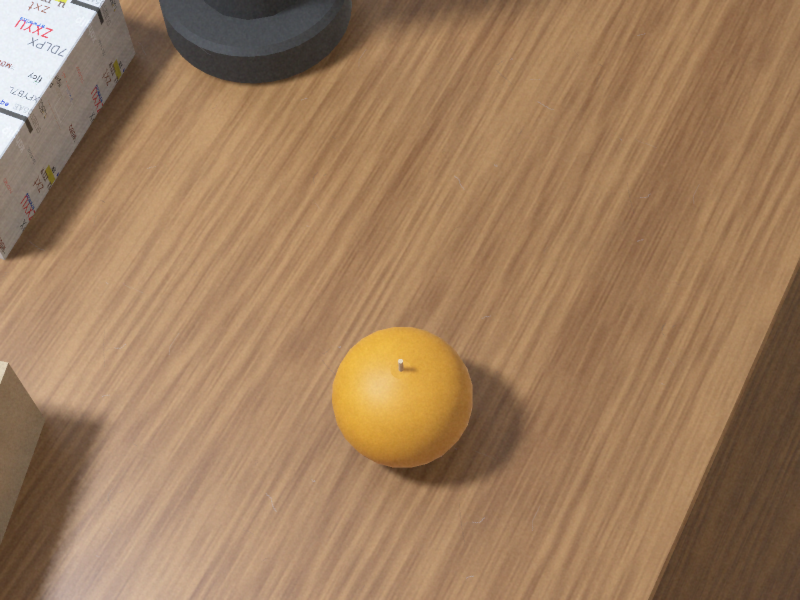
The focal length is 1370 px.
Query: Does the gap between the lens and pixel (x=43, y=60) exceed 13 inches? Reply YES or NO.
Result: YES.
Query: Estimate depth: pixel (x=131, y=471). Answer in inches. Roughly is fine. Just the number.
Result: 29
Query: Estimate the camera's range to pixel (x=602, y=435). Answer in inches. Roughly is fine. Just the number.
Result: 30
